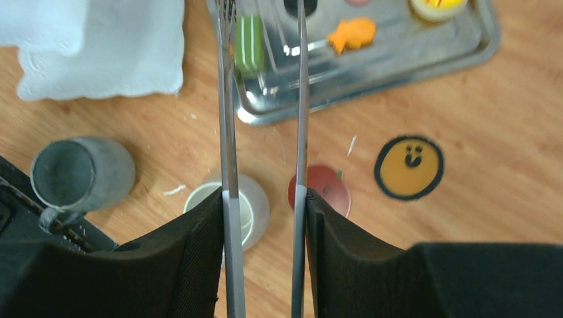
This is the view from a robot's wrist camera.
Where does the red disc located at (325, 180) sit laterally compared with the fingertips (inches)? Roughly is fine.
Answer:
That's 3in to the right.
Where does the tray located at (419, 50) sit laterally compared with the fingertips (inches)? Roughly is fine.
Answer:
That's 7in to the right.
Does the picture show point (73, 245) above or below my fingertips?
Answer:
In the picture, point (73, 245) is below the fingertips.
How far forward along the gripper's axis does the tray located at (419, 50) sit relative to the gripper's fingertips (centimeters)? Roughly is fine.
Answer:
27cm along the approach axis.
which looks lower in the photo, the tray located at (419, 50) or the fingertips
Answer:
The fingertips are lower in the photo.
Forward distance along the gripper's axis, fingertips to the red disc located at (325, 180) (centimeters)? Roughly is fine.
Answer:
Close to 14cm.
